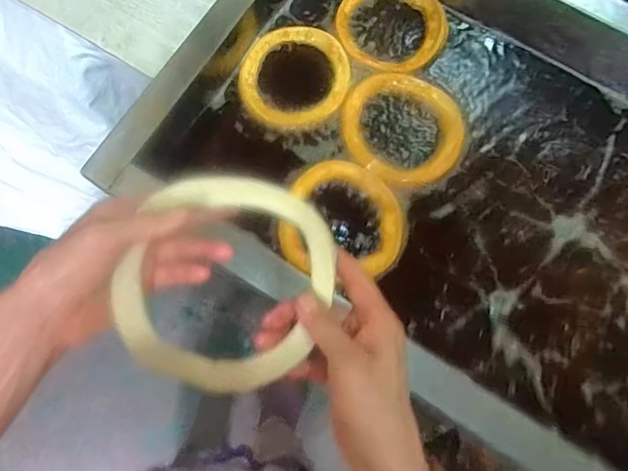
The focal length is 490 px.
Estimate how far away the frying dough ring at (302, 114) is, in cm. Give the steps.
Opposite edges: (237, 78), (351, 78)
True size ~ 16.2 cm
Apparent size = 351 - 237 = 114 px
Depth = focal length * true size / apparent size = 490 * 16.2 / 114 = 69.6 cm
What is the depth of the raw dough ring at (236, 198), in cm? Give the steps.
Opposite edges: (110, 282), (336, 283)
True size ~ 15.4 cm
Apparent size = sqrt((336 - 110)**2 + (283 - 282)**2) = 226 px
Depth = focal length * true size / apparent size = 490 * 15.4 / 226 = 33.4 cm
